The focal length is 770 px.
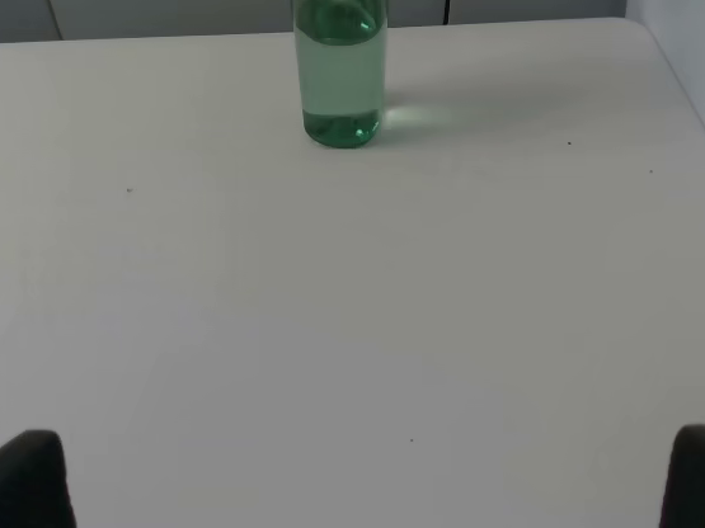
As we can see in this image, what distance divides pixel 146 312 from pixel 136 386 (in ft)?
0.17

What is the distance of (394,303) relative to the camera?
0.47 m

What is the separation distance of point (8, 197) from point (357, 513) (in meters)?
0.32

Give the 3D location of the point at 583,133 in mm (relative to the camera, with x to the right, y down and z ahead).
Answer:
(173, -98, 583)

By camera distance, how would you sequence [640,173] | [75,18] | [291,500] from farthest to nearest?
1. [75,18]
2. [640,173]
3. [291,500]

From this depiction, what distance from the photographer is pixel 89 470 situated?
0.40 m

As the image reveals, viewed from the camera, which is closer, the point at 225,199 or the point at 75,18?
the point at 225,199

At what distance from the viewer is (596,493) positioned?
39.0cm

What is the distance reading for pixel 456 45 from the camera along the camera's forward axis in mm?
655

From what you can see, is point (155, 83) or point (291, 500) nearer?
point (291, 500)

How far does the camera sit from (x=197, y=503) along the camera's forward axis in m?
0.39

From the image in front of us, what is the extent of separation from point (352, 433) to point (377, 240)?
5.60 inches

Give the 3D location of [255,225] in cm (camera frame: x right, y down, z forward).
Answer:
(-6.4, -2.6, 51.3)

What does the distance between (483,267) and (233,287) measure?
158 mm

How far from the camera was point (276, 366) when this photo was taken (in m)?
0.44

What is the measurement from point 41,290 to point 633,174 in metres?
0.41

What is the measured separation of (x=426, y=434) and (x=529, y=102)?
30.8 centimetres

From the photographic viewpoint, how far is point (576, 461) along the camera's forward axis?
40.1cm

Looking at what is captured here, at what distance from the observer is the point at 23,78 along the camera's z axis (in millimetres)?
612

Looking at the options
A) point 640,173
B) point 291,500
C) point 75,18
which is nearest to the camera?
point 291,500

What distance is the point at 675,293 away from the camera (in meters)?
0.48

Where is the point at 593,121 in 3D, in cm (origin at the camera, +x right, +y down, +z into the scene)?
(18.4, -10.9, 59.4)
